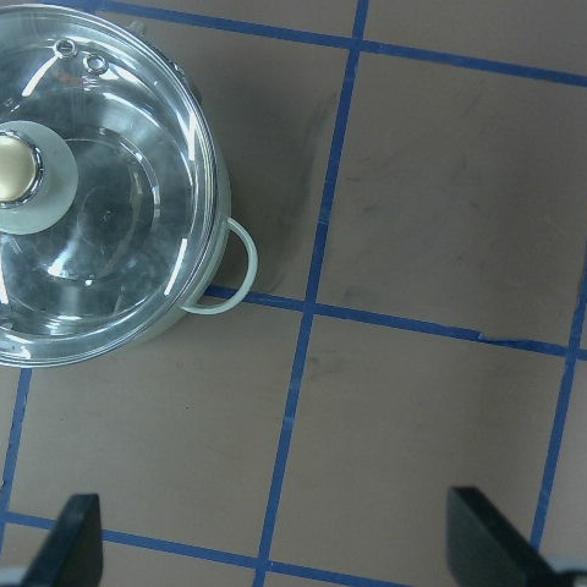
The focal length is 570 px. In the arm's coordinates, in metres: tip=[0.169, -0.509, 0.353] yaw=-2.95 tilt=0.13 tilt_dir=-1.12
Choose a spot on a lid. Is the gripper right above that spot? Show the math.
Lid: pixel (114, 257)
Spot straight below the gripper: (255, 371)
Offset right in the picture ≈ -0.111 m
Offset up in the picture ≈ 0.099 m
Picture right, in the arm's axes = (cos(yaw), sin(yaw)) = (cos(-2.95), sin(-2.95)) = (-0.982, -0.190)
Picture up, in the arm's axes = (-sin(yaw), cos(yaw)) = (0.190, -0.982)
Move = offset right * picture right + offset up * picture up = -0.111 * (-0.982, -0.190) + 0.099 * (0.190, -0.982) = (0.128, -0.076) m
Target = tip + move = (0.169, -0.509) + (0.128, -0.076) = (0.297, -0.585) m
Length of the move = sqrt(0.128^2 + (-0.076)^2) = 0.149 m
Lined up (within 0.02 m)? 0.149 >= 0.02, so no
